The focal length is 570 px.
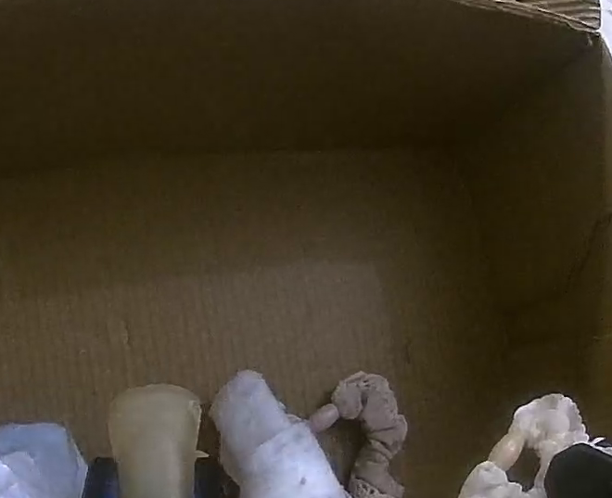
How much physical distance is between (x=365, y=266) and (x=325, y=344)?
0.123ft

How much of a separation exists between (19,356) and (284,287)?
4.03 inches

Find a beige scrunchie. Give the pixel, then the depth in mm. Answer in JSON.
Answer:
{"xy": [374, 482], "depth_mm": 195}

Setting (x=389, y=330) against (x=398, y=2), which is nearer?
(x=398, y=2)

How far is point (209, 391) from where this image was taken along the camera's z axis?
0.198 meters

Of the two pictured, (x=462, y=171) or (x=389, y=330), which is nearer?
(x=389, y=330)

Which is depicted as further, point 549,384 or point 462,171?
point 462,171

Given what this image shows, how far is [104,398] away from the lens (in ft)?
0.608

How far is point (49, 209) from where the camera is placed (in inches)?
7.78

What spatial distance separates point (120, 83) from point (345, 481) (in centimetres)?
16.0

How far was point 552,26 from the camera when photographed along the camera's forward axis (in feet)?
0.567

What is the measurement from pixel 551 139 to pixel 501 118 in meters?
0.028

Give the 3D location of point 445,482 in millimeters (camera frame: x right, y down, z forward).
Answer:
(62, 93, 219)

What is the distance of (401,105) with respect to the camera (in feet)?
0.708

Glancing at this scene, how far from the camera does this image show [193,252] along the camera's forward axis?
8.34 inches

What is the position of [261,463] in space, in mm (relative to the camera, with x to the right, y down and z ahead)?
(-11, 62, 158)

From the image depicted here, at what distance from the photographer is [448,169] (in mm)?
265

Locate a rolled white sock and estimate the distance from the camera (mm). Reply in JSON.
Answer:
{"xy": [276, 473], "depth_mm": 155}

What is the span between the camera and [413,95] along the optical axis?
20.9 cm
